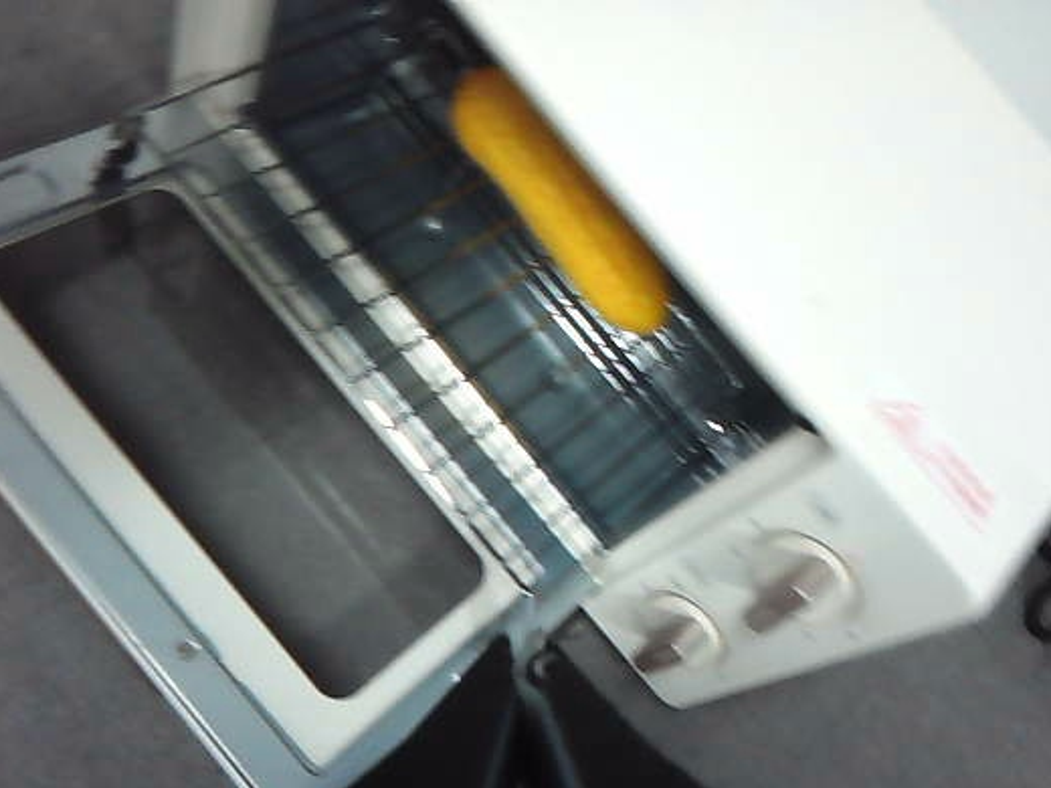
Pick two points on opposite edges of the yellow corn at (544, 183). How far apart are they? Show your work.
Actual size ≈ 13.2 cm
Edge pixels: (461, 80), (660, 327)
Size in the image = √((660 - 461)² + (327 - 80)²) = 317 px
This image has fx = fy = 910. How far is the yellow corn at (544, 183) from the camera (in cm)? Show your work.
Distance from the camera = focal length · actual size / size in the image = 910 · 13.2 / 317 = 37.9 cm
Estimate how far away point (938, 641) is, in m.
0.53
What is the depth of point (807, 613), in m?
0.31
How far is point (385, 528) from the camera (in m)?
0.42
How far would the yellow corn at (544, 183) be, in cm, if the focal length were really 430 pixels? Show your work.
Distance from the camera = focal length · actual size / size in the image = 430 · 13.2 / 317 = 17.9 cm
